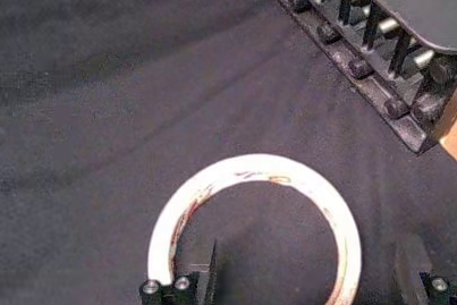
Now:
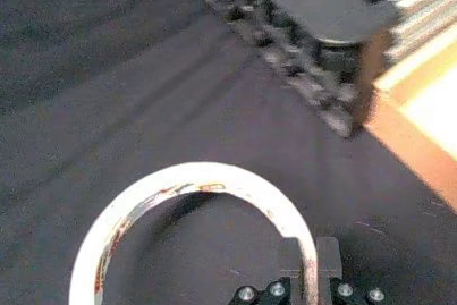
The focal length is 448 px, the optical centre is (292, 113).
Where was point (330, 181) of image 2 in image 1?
[400, 197]
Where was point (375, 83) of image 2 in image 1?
out of view
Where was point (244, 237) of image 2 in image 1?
[306, 249]
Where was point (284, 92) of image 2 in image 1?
[350, 95]
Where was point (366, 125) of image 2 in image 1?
[441, 139]
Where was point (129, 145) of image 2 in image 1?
[185, 136]
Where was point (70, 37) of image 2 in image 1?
[126, 15]
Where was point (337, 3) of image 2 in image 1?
[445, 6]
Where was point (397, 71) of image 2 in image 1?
out of view
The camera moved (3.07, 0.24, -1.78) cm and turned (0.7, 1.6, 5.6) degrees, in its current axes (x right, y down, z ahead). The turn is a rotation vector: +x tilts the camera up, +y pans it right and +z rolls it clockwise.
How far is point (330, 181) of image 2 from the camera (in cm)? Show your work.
In image 1: (400, 197)
Lens distortion: small
With the camera's turn undone = (400, 197) rotated by (-0.7, -1.6, -5.6) degrees = (395, 192)
Shift in x = 395 - 330 = 65 px
Pixels from centre = 395 - 292 = 103 px
Depth = (focal length * move right - pixels from centre * move ahead) / shift = (448 * 3.07 - 103 * (-1.78)) / 65 = (1375.36 - (-183.34)) / 65 = 1558.7 / 65 = 24.0 cm
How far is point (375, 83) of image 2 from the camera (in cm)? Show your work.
In image 1: out of view, so can't triangulate
Depth by eye: about 22.6 cm
